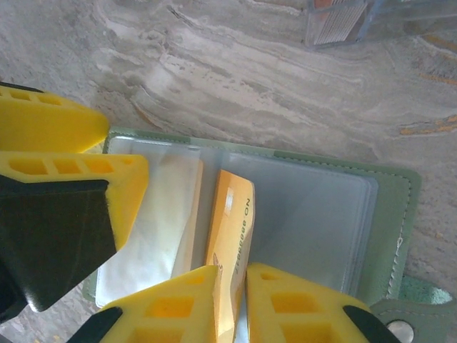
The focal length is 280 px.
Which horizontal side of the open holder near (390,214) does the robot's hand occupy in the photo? left
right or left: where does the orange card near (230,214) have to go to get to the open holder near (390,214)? right
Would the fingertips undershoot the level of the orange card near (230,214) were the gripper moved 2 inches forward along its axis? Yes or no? No
